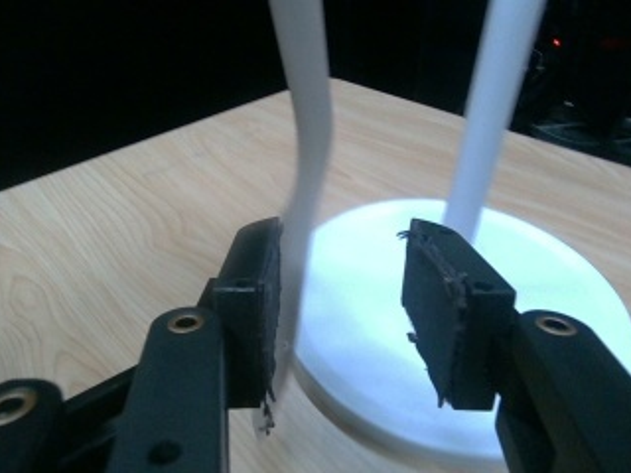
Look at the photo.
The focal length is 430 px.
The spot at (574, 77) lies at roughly 189.1 centimetres from the camera.
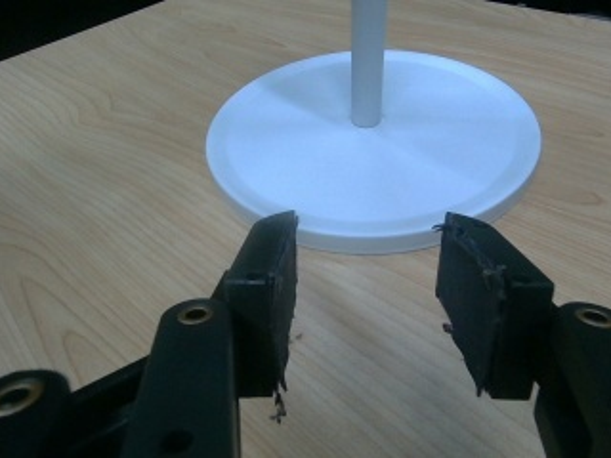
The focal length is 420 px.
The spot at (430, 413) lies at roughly 14.9 centimetres from the camera.
